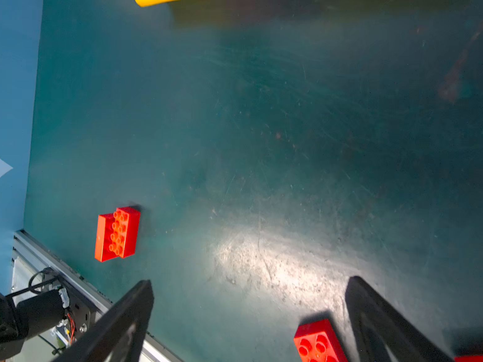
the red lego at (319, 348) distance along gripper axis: 0.03 m
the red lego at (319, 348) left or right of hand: right
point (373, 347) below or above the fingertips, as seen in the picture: below
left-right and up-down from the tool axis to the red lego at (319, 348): right 0.07 m; down 0.11 m
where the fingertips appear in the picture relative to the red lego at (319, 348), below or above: above
